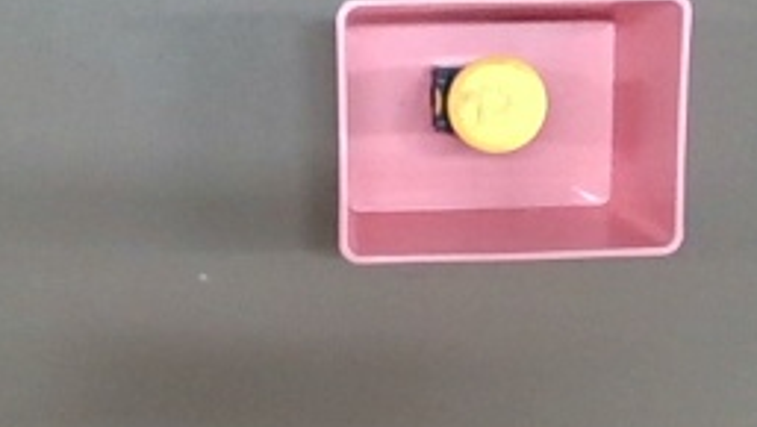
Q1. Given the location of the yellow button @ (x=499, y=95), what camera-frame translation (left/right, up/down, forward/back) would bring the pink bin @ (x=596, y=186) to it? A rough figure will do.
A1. 0.07 m left, 0.03 m up, 0.09 m back

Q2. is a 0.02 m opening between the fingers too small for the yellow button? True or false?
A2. true

